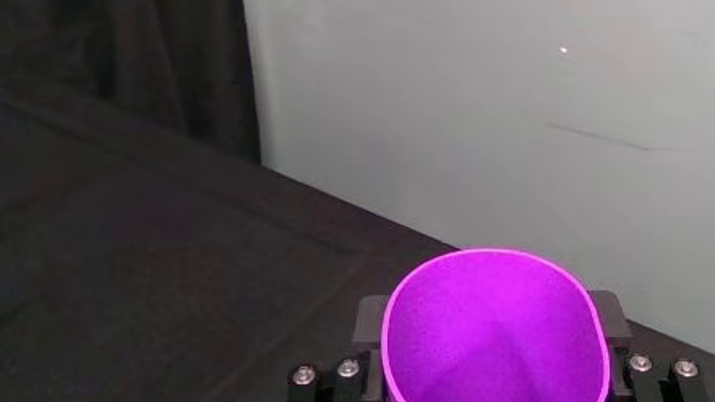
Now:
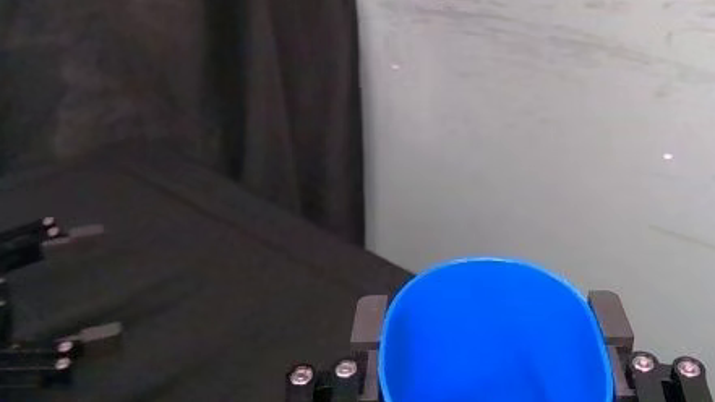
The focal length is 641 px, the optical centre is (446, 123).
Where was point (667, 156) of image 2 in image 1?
[562, 49]
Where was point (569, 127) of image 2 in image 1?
[464, 25]
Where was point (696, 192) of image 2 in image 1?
[591, 84]
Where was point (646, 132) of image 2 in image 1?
[541, 25]
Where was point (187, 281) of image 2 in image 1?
[38, 203]
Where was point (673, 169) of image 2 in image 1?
[568, 63]
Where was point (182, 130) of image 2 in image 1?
[38, 47]
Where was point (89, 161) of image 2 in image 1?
out of view
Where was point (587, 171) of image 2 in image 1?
[484, 70]
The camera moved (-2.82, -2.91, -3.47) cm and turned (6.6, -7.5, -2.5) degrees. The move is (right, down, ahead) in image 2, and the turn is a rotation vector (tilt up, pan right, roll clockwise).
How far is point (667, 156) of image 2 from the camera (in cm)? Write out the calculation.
Match in image 1: (562, 49)
Lens distortion: small
With the camera's turn undone = (562, 49) rotated by (-6.6, 7.5, 2.5) degrees = (652, 129)
Parallax in y = 129 - 156 = -27 px
Pixels from centre = 129 - 123 = 6 px
Depth = (focal length * move down - pixels from centre * move ahead) / parallax = (641 * (-2.91) - 6 * (-3.47)) / (-27) = (-1865.31 - (-20.82)) / (-27) = -1844.49 / (-27) = 68.3 cm
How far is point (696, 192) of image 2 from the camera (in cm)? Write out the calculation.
Match in image 1: (591, 84)
Lens distortion: small
With the camera's turn undone = (591, 84) rotated by (-6.6, 7.5, 2.5) degrees = (683, 166)
Parallax in y = 166 - 192 = -26 px
Pixels from centre = 166 - 123 = 43 px
Depth = (focal length * move down - pixels from centre * move ahead) / parallax = (641 * (-2.91) - 43 * (-3.47)) / (-26) = (-1865.31 - (-149.21)) / (-26) = -1716.1 / (-26) = 66.0 cm
